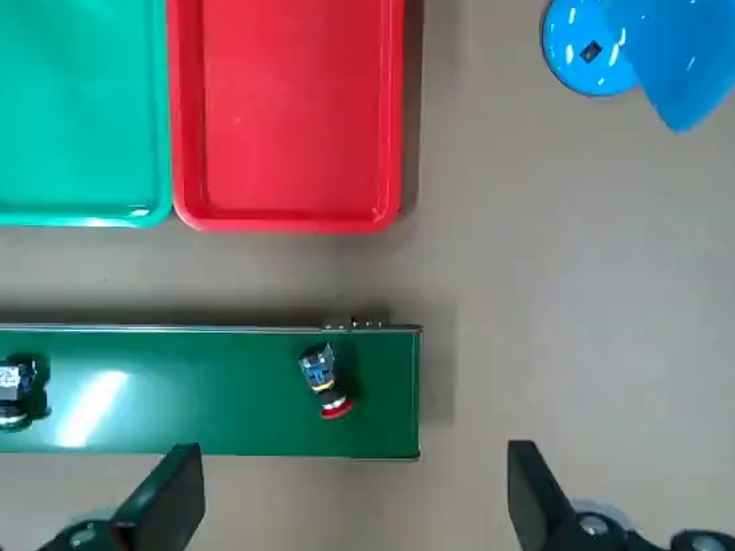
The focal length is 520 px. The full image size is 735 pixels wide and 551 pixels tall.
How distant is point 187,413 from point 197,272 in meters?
0.169

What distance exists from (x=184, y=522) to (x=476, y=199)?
546 mm

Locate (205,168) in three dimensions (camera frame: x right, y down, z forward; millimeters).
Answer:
(-194, -129, 629)

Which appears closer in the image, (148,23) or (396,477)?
(148,23)

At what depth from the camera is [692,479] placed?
67.2cm

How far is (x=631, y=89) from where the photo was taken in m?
0.594

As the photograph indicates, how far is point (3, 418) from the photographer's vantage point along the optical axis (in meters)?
0.596

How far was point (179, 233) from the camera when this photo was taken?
647mm

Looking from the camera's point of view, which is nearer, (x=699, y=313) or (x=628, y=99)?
(x=628, y=99)

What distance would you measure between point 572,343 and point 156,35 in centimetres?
61.9

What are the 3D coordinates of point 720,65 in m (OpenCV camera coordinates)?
(0.214, -0.128, 0.301)

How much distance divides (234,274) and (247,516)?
33.1cm

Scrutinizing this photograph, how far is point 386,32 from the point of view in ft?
1.886

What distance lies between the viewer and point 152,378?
1.992ft

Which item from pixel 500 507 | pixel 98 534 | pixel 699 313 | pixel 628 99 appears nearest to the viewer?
pixel 98 534

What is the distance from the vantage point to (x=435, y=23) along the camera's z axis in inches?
23.29

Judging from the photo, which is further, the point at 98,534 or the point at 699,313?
the point at 699,313

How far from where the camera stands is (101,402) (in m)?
0.616

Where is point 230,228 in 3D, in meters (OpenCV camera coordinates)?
(-0.160, -0.055, 0.612)

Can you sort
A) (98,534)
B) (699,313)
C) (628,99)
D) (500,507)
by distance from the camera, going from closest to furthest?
1. (98,534)
2. (628,99)
3. (699,313)
4. (500,507)

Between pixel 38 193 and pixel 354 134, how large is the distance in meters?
0.395

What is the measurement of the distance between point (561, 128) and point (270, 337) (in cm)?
42.0

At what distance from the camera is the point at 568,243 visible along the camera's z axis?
0.628 metres
